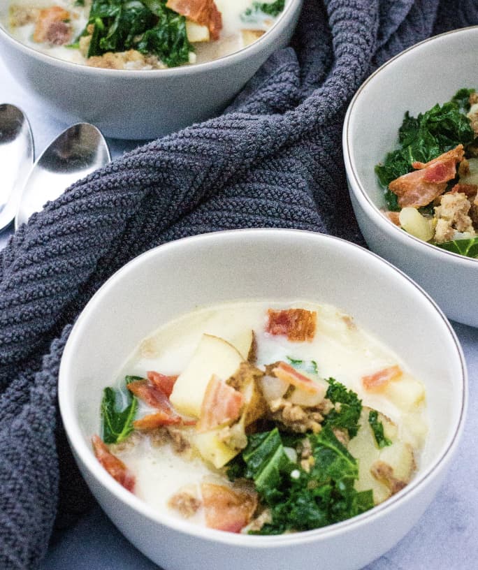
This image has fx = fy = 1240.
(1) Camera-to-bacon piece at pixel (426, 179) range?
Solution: That's 54.6cm.
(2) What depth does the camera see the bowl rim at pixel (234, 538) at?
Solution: That's 40.3cm.
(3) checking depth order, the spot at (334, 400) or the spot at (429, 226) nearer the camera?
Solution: Going with the spot at (334, 400).
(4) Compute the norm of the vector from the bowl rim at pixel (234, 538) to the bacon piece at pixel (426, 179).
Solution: Looks like 21.0cm.
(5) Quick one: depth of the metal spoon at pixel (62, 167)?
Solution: That's 56.9cm.
